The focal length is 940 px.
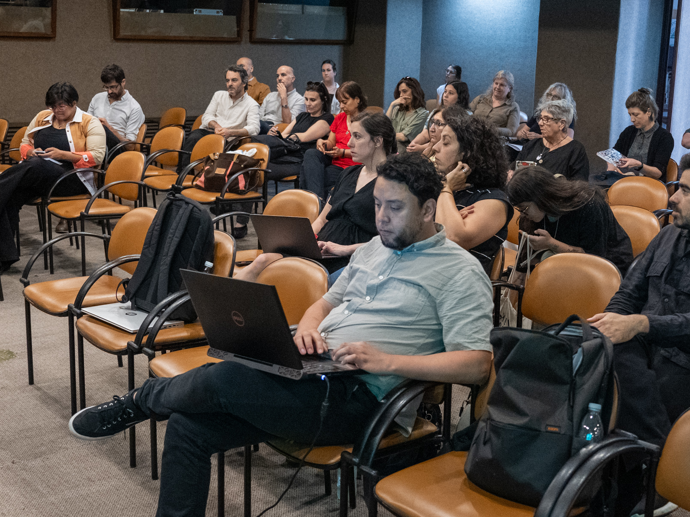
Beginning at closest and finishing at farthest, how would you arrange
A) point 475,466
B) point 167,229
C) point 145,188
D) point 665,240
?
point 475,466 < point 665,240 < point 167,229 < point 145,188

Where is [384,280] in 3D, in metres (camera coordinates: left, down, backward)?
(-0.13, 0.07, -2.99)

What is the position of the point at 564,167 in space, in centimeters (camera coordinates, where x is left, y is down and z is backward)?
(-145, -60, -611)

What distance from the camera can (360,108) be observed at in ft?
24.1

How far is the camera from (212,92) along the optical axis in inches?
490

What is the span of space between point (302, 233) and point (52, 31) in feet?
25.6

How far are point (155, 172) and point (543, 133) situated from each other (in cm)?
367

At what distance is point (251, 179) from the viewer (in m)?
7.41

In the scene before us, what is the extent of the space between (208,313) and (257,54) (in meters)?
10.2

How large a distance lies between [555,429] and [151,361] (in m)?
1.76

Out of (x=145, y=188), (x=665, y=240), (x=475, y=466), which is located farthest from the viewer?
(x=145, y=188)

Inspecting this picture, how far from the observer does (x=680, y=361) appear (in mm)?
2976

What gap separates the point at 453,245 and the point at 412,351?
1.18 feet

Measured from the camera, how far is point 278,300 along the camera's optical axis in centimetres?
265

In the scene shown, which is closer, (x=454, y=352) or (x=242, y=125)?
(x=454, y=352)

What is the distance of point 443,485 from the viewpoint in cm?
258

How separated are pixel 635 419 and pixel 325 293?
1189 mm

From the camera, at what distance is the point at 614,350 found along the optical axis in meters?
2.97

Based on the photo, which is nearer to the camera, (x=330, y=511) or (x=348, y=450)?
(x=348, y=450)

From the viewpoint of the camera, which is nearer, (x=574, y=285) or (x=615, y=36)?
(x=574, y=285)

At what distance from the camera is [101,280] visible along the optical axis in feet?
15.2

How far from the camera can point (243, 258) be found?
5107mm

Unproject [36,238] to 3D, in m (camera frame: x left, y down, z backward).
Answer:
(2.57, -0.17, -7.95)
